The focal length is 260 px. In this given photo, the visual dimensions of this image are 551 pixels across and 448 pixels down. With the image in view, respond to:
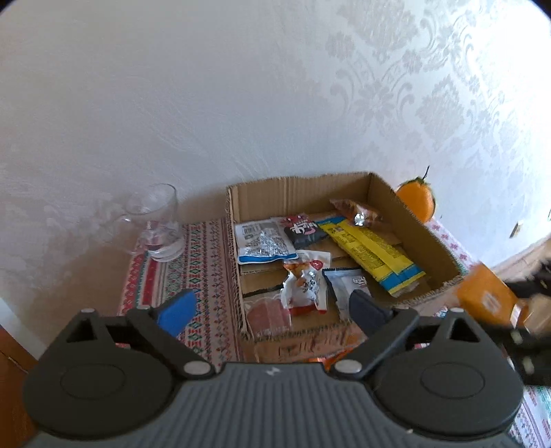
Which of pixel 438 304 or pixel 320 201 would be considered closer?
pixel 438 304

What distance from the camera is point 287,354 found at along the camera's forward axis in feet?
0.706

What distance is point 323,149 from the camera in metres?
0.395

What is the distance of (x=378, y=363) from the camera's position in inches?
2.47

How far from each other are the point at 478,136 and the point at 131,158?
729mm

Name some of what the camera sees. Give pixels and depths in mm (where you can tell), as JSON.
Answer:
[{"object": "embroidered-style tablecloth", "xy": [203, 262], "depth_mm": 360}, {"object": "clear glass mug", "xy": [157, 221]}]

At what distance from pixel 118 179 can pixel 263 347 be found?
32.8 centimetres

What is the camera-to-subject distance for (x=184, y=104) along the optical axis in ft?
1.011

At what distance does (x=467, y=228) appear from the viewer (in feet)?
2.069

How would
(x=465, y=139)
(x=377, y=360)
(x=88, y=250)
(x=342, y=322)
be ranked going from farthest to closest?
1. (x=465, y=139)
2. (x=88, y=250)
3. (x=342, y=322)
4. (x=377, y=360)

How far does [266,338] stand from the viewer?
0.634 ft

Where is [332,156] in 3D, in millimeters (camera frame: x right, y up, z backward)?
(99, 123, -407)

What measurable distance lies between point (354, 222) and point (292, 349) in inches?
8.17

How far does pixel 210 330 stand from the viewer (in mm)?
272

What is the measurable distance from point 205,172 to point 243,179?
6.2cm

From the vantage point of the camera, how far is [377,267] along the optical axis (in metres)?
0.293

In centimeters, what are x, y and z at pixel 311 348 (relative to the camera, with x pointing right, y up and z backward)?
(3.6, -10.9, -21.8)

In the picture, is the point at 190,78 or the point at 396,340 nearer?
the point at 396,340
